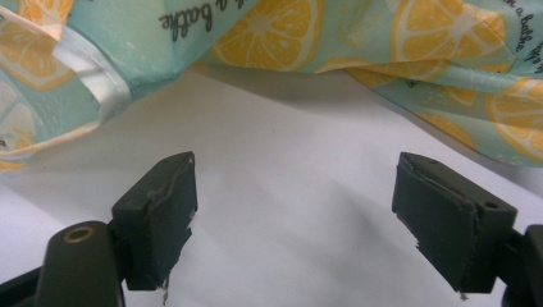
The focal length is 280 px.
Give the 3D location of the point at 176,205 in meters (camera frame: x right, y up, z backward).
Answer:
(-0.027, -0.015, -0.078)

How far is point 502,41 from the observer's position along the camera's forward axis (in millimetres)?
107

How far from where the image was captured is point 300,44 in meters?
0.12

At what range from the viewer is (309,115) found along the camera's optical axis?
0.14 metres

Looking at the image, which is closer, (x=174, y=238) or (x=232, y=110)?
(x=174, y=238)

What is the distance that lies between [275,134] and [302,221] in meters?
0.04

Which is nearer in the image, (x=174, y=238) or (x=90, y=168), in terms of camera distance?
(x=174, y=238)

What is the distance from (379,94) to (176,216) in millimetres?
123

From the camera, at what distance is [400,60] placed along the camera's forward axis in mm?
117

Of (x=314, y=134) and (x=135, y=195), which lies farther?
(x=314, y=134)

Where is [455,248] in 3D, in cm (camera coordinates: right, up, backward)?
(4.6, -2.4, -6.9)

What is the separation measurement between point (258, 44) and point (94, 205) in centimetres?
9.8

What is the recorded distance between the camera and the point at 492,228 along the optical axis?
0.06 meters

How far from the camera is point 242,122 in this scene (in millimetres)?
140

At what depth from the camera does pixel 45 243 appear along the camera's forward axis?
0.359ft

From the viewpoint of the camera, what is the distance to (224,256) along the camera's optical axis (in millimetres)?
113

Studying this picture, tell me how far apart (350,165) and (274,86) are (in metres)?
0.06

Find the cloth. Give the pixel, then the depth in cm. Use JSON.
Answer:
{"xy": [384, 39], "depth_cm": 11.1}
